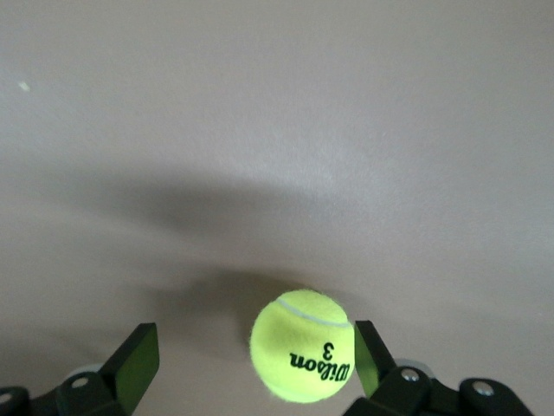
Prompt: Distance of the yellow-green tennis ball near (x=303, y=333) from the gripper fingertips?
1: 2.2cm
2: 3.9cm
3: 6.9cm
Response: 2: 3.9cm

